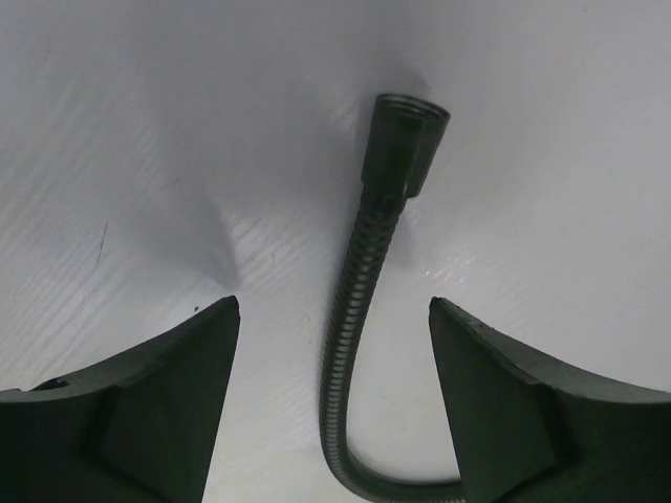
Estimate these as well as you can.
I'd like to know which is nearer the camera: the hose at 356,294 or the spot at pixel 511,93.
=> spot at pixel 511,93
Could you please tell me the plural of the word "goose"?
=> Geese
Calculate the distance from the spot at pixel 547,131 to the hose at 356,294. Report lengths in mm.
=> 88
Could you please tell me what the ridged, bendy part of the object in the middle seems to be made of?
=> Metal, by the look of it
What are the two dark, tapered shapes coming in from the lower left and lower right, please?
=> They appear to be the fingers of the gripper.
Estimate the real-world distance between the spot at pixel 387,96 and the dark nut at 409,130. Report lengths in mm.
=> 14
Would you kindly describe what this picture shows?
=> A dark, ribbed flexible hose with a flared end fitting lies curved on a pale, smooth surface, between the two dark fingers of a gripper.
